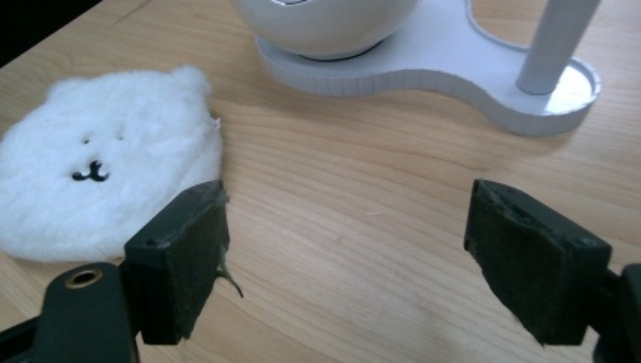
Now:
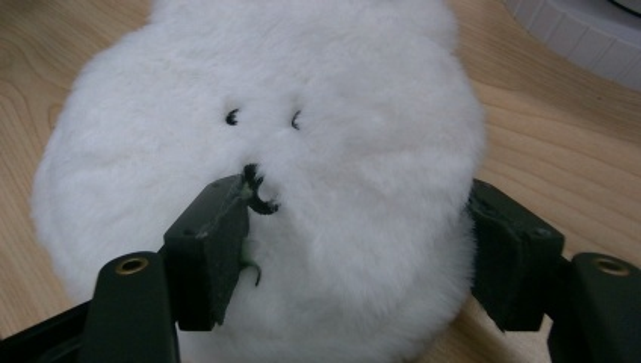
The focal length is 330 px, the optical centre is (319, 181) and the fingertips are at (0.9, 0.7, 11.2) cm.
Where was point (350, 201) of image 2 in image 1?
[142, 163]
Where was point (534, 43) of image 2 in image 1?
[271, 79]
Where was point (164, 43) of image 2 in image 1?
[48, 111]
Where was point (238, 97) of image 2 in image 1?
[90, 130]
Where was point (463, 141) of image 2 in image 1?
[193, 131]
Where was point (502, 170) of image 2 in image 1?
[243, 145]
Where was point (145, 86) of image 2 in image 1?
[36, 135]
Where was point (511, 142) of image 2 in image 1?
[250, 131]
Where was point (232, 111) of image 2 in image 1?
[86, 137]
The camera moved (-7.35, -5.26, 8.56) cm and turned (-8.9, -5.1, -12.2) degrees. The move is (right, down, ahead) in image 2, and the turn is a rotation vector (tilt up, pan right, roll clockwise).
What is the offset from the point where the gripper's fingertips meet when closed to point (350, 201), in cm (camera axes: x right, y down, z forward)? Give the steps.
Match in image 1: (142, 163)
Lens distortion: small
With the camera's turn undone = (142, 163) rotated by (8.9, 5.1, 12.2) degrees = (187, 79)
Disparity in x = 187 - 350 = -163 px
Pixels from centre = 187 - 319 = -132 px
Depth = (focal length * move right - pixels from centre * move ahead) / disparity = (330 * (-7.35) - (-132) * 8.56) / (-163) = (-2425.5 - (-1129.92)) / (-163) = -1295.58 / (-163) = 7.9 cm
Right of the camera = (x - centre x) * depth / focal length = (350 - 319) * 7.9 / 330 = 0.7 cm
Down from the camera = (y - centre y) * depth / focal length = (201 - 181) * 7.9 / 330 = 0.5 cm
Offset = (right, down, depth) - fingertips = (0.7, 0.5, 7.9) - (0.9, 0.7, 11.2) = (-0.2, -0.2, -3.3) cm
Between the fingers? maybe
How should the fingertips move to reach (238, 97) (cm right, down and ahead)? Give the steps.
Match in image 1: (90, 130)
Lens distortion: small
With the camera's turn undone = (90, 130) rotated by (8.9, 5.1, 12.2) degrees = (142, 36)
Disparity in x = 142 - 238 = -96 px
Pixels from centre = 142 - 319 = -177 px
Depth = (focal length * move right - pixels from centre * move ahead) / disparity = (330 * (-7.35) - (-177) * 8.56) / (-96) = (-2425.5 - (-1515.12)) / (-96) = -910.38 / (-96) = 9.5 cm
Right of the camera = (x - centre x) * depth / focal length = (238 - 319) * 9.5 / 330 = -2.3 cm
Down from the camera = (y - centre y) * depth / focal length = (97 - 181) * 9.5 / 330 = -2.4 cm
Offset = (right, down, depth) - fingertips = (-2.3, -2.4, 9.5) - (0.9, 0.7, 11.2) = (-3.2, -3.1, -1.7) cm
Between the fingers? no
